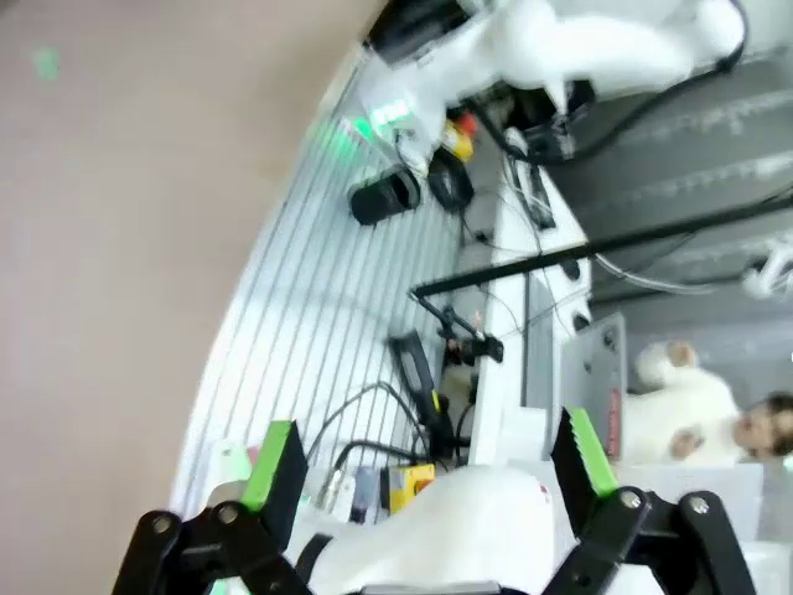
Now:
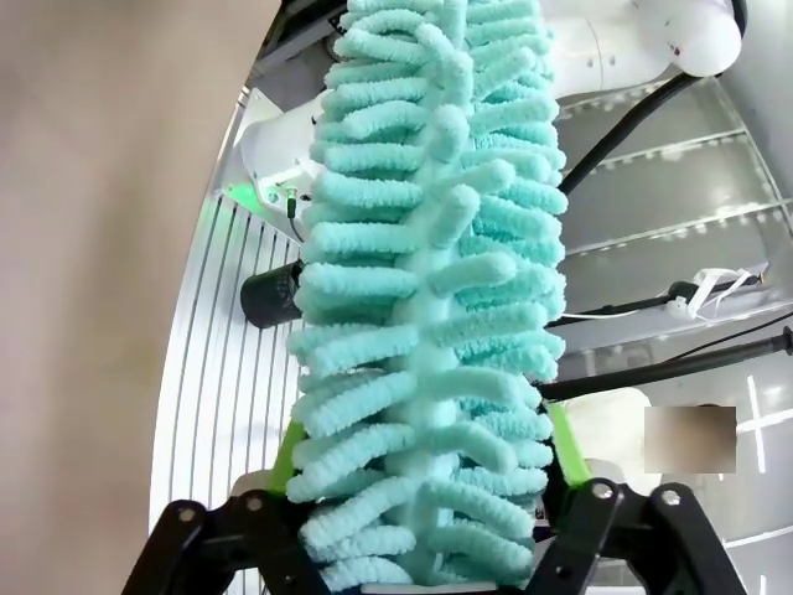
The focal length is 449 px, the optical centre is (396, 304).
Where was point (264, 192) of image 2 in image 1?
[377, 128]
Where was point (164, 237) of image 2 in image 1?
[297, 103]
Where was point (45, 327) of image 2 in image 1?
[207, 124]
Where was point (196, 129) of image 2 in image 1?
[324, 48]
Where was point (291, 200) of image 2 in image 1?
[399, 136]
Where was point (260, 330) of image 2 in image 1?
[361, 225]
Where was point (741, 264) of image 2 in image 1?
out of view
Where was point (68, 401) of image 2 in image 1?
[212, 171]
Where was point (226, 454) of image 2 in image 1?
[316, 310]
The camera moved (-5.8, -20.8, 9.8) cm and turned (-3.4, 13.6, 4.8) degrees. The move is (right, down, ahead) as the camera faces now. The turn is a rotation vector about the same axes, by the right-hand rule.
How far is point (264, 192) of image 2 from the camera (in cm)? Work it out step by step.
Same point in image 1: (377, 128)
Lens distortion: too large to triangulate
Depth by eye ≈ 66.5 cm
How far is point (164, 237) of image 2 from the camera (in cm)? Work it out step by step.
Same point in image 1: (297, 103)
Lens distortion: too large to triangulate
Depth by eye ≈ 36.3 cm
